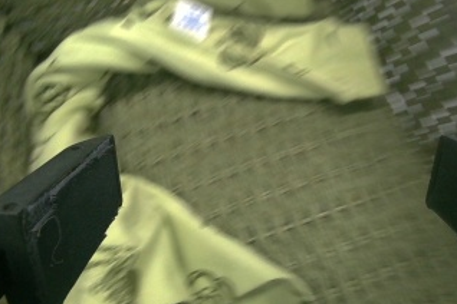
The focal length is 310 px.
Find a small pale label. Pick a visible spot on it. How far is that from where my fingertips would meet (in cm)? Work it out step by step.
Where the fingertips would meet: pixel (267, 146), depth ≈ 11.2 cm
Small pale label: pixel (191, 16), depth ≈ 24.0 cm
Forward = object depth - fingertip depth = 24.0 - 11.2 = 12.8 cm
Right of the fingertips ≈ -4.7 cm
Down from the fingertips ≈ -9.8 cm
Straight-line distance = √(forward² + right² + down²) = √(12.8² + (-4.7)² + (-9.8)²) = 16.8 cm
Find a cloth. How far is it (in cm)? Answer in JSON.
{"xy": [263, 66], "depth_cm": 24.0}
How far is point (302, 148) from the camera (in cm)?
22.6
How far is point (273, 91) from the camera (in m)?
0.240
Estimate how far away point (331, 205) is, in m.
0.211
